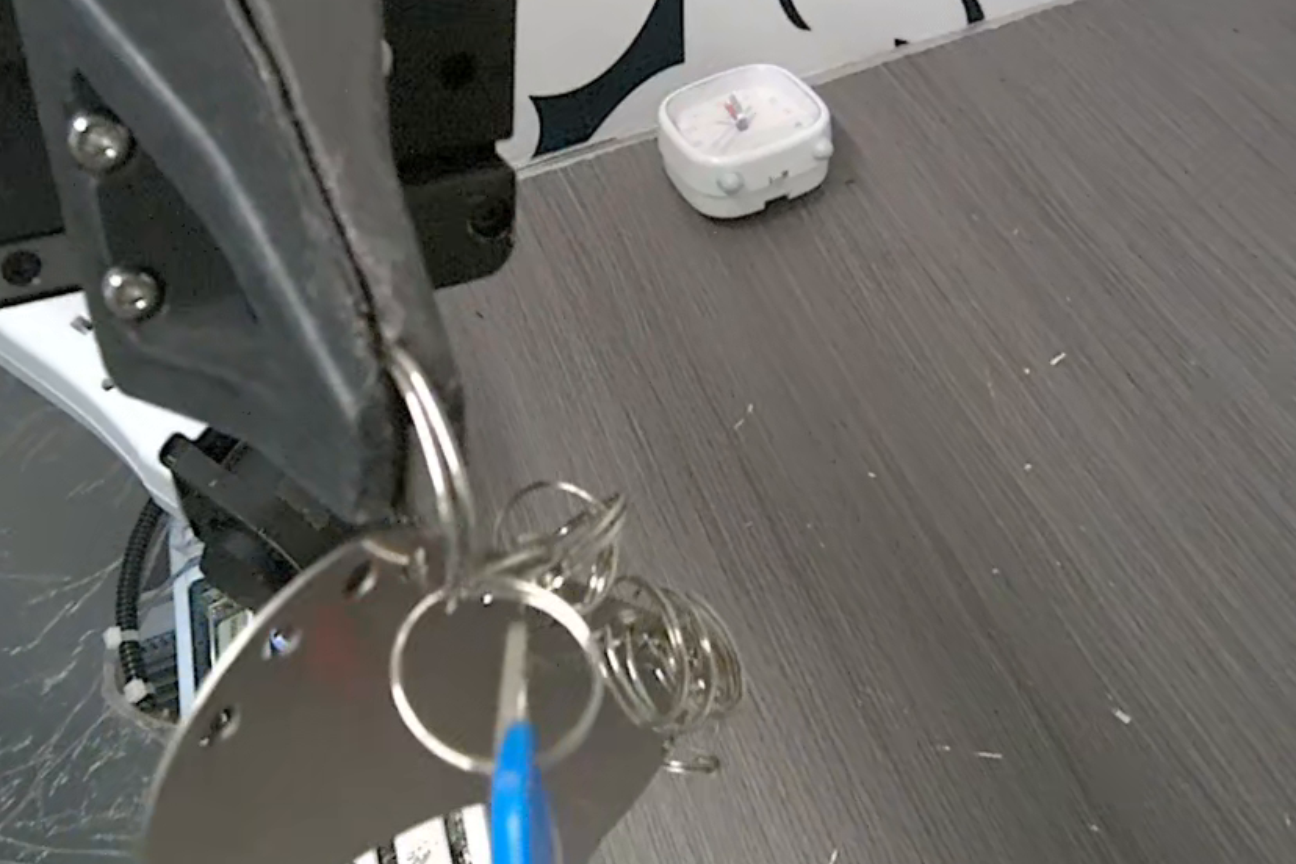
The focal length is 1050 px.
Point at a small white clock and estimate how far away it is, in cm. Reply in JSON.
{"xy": [742, 127], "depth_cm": 62.4}
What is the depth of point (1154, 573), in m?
0.47
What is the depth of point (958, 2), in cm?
77.7
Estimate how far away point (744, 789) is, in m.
0.43
